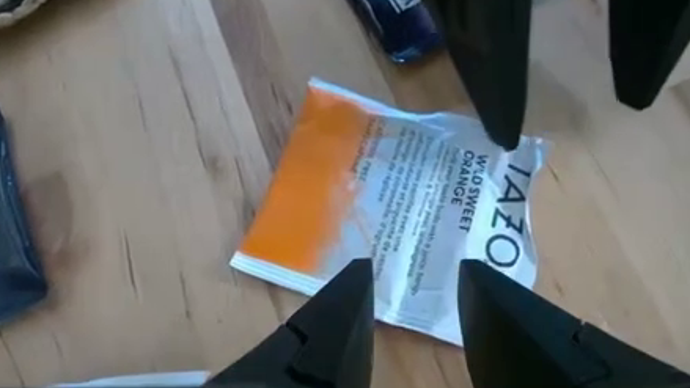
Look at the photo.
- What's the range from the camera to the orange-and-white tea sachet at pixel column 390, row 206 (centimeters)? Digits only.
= 14.8
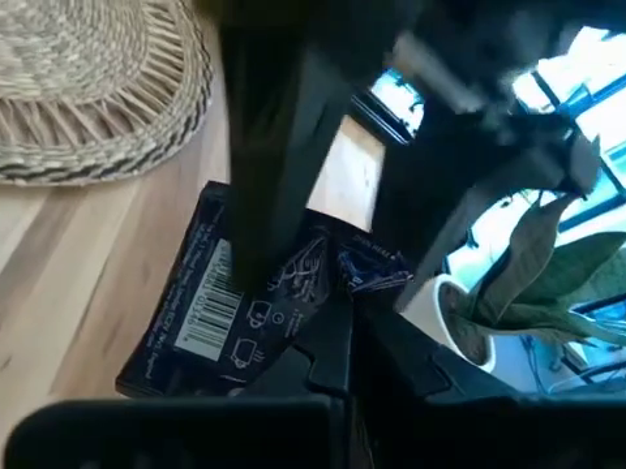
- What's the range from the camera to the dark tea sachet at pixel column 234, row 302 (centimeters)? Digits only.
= 10.9
